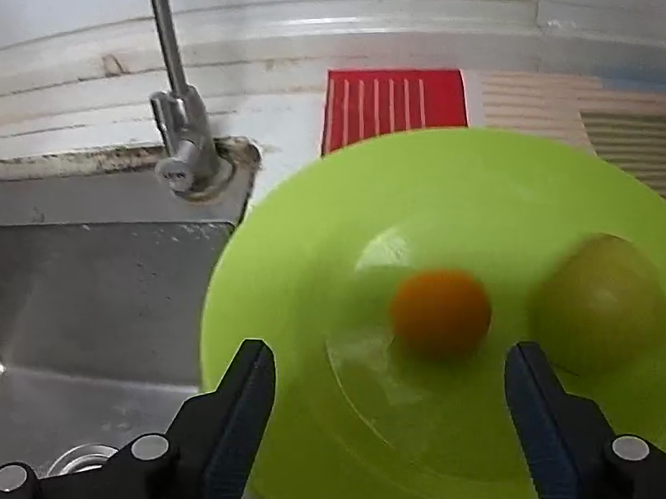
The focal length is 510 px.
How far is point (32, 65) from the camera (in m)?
0.314
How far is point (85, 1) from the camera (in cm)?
29.5
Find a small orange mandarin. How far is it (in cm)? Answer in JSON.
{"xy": [438, 311], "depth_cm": 17.2}
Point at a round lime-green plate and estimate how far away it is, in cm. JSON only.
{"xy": [388, 459], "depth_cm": 15.1}
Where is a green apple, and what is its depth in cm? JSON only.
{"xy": [598, 311], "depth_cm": 16.5}
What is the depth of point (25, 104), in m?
0.328
